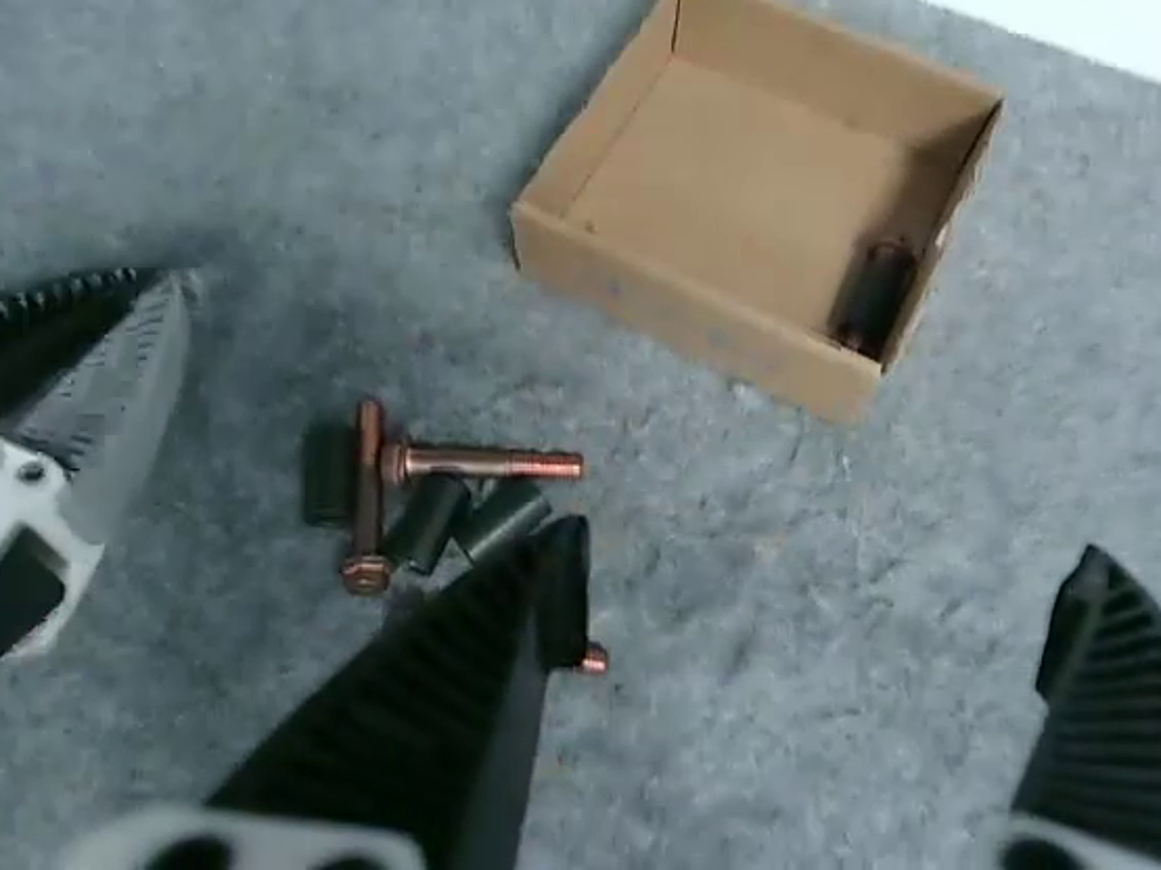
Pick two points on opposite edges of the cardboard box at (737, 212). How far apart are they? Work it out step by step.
Actual size ~ 15.7 cm
Edge pixels: (675, 350), (822, 24)
Apparent size = sqrt((822 - 675)**2 + (350 - 24)**2) = 358 px
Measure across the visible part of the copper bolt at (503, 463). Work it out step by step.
Actual size ~ 7.4 cm
Edge pixels: (381, 463), (582, 463)
Apparent size = 582 - 381 = 201 px
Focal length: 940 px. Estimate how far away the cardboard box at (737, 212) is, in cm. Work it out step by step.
Depth = focal length * actual size / apparent size = 940 * 15.7 / 358 = 41.2 cm
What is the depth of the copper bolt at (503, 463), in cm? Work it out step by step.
Depth = focal length * actual size / apparent size = 940 * 7.4 / 201 = 34.6 cm
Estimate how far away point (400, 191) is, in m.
0.412
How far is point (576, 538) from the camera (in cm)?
11.8
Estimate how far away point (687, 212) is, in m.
0.416
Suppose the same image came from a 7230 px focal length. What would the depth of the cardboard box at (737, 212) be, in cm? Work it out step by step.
Depth = focal length * actual size / apparent size = 7230 * 15.7 / 358 = 317.1 cm
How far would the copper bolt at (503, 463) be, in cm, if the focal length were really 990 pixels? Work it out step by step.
Depth = focal length * actual size / apparent size = 990 * 7.4 / 201 = 36.4 cm
